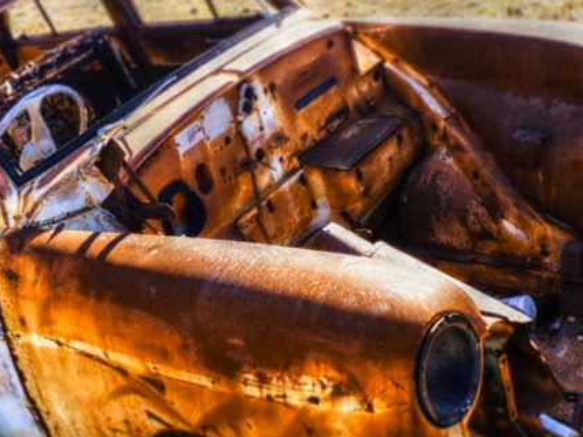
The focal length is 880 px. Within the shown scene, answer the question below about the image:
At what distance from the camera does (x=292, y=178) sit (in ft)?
11.7

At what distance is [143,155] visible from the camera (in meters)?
3.03

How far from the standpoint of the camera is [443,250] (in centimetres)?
385

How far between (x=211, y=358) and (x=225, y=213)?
1031 mm

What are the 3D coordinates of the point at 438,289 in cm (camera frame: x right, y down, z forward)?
(38, 19, 232)

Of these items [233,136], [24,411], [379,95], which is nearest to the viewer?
[24,411]

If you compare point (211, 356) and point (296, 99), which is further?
point (296, 99)

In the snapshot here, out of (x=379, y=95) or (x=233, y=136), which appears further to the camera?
(x=379, y=95)

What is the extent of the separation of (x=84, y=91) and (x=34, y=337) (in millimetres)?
1654

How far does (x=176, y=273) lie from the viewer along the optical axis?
244cm

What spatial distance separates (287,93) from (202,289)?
1.46 meters

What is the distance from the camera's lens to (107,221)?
2.99m

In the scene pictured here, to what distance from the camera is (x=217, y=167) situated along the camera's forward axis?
3.29 m

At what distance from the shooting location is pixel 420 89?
13.0ft

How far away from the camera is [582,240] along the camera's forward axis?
3.65m

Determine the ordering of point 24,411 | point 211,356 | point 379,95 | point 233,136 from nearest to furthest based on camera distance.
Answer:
1. point 211,356
2. point 24,411
3. point 233,136
4. point 379,95

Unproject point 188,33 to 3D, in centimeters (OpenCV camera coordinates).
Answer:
(-52, -94, 447)

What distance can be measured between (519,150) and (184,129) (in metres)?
1.43

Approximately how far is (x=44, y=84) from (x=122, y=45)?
2.49 feet

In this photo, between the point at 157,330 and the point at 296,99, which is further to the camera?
the point at 296,99

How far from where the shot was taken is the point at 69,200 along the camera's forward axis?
291 centimetres

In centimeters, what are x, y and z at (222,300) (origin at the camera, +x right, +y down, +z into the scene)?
(-18, 22, 233)

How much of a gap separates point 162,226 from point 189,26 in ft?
5.65
